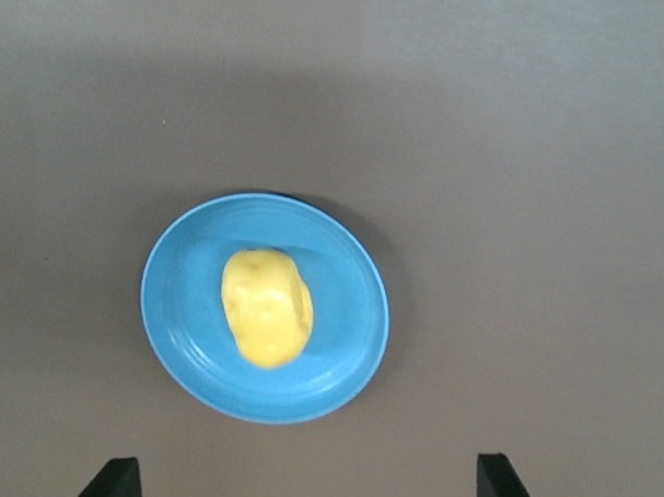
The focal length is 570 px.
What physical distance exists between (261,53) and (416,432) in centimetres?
33.3

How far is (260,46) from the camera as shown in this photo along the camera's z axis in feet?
1.34

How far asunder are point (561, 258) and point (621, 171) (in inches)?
2.97

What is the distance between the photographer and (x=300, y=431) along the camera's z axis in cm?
50.6

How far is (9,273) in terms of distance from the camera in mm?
495

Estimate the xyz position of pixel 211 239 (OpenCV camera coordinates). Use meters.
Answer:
(-0.093, -0.007, 0.449)

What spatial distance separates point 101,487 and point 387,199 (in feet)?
1.07

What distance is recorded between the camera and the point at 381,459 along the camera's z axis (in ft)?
1.66

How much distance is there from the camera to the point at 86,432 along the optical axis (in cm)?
53.9

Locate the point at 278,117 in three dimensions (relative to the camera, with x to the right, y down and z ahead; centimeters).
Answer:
(-3.9, -9.6, 42.2)

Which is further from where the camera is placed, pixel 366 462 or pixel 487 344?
pixel 366 462

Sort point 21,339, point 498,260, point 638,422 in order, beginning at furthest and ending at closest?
1. point 21,339
2. point 638,422
3. point 498,260

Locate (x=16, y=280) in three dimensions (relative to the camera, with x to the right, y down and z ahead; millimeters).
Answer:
(-271, 28, 496)

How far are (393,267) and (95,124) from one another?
0.834 ft

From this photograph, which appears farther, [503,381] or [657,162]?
[503,381]

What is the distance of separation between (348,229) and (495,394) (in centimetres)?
18.6

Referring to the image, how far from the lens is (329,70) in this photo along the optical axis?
1.333ft

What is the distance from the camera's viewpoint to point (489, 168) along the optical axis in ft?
1.35

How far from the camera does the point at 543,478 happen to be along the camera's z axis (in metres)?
0.49

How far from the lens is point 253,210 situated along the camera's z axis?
0.44 metres

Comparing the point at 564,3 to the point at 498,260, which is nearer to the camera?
the point at 564,3

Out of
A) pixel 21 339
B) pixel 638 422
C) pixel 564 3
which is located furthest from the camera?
pixel 21 339

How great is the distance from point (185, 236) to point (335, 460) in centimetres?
24.2
